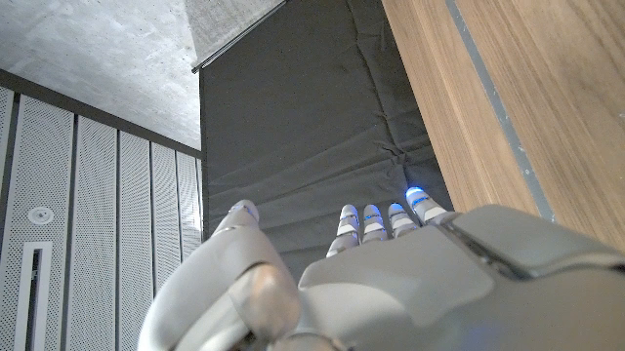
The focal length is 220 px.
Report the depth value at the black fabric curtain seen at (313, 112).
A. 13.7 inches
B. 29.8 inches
B. 29.8 inches

